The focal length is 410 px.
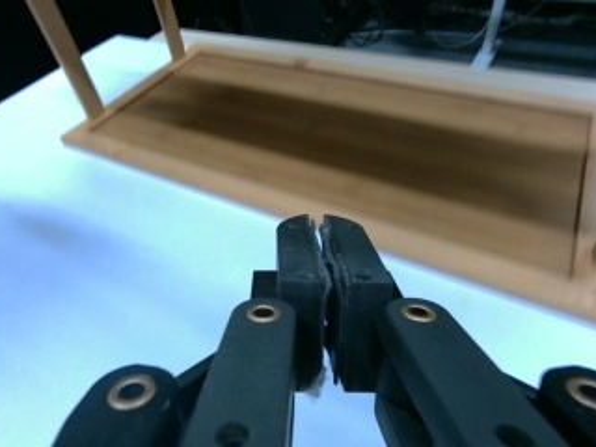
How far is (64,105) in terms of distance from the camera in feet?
1.484

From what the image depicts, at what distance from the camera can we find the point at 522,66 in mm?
1645

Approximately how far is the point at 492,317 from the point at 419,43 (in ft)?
6.284

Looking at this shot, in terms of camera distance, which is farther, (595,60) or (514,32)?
(514,32)

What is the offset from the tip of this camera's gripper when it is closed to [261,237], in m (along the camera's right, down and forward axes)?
(-0.031, 0.002, 0.182)

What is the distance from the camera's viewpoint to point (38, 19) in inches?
13.05

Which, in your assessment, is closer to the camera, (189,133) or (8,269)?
(8,269)

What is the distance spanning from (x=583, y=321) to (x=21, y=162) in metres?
0.470

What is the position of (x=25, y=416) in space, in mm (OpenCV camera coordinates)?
(-152, 107, 216)

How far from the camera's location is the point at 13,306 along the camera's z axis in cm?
26.7

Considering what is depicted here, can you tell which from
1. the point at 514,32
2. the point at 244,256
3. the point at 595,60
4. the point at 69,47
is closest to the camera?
the point at 244,256

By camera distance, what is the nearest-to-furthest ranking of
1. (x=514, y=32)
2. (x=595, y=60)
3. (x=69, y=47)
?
(x=69, y=47)
(x=595, y=60)
(x=514, y=32)

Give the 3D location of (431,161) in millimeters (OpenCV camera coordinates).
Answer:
(106, -50, 328)

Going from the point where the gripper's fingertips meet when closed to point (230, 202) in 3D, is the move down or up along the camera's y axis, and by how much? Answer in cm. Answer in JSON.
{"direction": "up", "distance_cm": 2.6}

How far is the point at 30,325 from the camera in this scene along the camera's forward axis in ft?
0.839

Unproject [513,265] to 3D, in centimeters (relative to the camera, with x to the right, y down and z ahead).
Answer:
(13.1, 2.6, 25.2)

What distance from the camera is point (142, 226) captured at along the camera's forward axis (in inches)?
12.21

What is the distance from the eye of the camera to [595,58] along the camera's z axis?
1.640 metres

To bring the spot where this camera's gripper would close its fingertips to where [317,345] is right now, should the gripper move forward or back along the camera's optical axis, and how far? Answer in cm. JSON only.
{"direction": "back", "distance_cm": 3.8}

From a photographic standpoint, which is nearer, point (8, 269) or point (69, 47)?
point (8, 269)

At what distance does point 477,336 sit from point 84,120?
1.334ft

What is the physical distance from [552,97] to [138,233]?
37.8cm

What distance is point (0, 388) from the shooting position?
227 mm

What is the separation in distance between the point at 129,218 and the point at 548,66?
72.25 inches

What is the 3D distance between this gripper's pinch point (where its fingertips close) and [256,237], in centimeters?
18.6

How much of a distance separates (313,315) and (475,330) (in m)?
0.195

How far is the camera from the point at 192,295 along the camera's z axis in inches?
10.39
